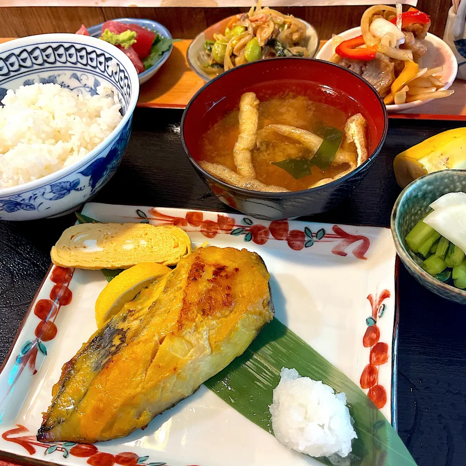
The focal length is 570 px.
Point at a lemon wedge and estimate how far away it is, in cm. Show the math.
Position in the image: (125, 288)
Edge pixels: (95, 313), (159, 264)
Apparent size = sqrt((159 - 95)^2 + (313 - 264)^2) = 81 px
Physical size: about 4.4 cm
Distance = focal length * physical size / apparent size = 570 * 4.4 / 81 = 31.0 cm
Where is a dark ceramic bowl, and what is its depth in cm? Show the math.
Position in the image: (262, 85)
Edge pixels: (182, 138), (386, 119)
Apparent size = sqrt((386 - 182)^2 + (138 - 119)^2) = 205 px
Physical size: about 12.2 cm
Distance = focal length * physical size / apparent size = 570 * 12.2 / 205 = 33.9 cm
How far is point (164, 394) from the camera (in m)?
0.275
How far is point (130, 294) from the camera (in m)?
0.313
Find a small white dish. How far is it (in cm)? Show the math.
Position in the image: (428, 60)
Edge pixels: (321, 48), (457, 70)
Apparent size = sqrt((457 - 321)^2 + (70 - 48)^2) = 138 px
Physical size: about 10.3 cm
Distance = focal length * physical size / apparent size = 570 * 10.3 / 138 = 42.5 cm
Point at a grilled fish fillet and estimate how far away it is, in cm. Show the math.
Position in the image: (161, 347)
Edge pixels: (41, 441), (264, 266)
Apparent size = sqrt((264 - 41)^2 + (441 - 266)^2) = 283 px
Physical size: about 14.1 cm
Distance = focal length * physical size / apparent size = 570 * 14.1 / 283 = 28.4 cm
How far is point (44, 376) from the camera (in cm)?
30.2
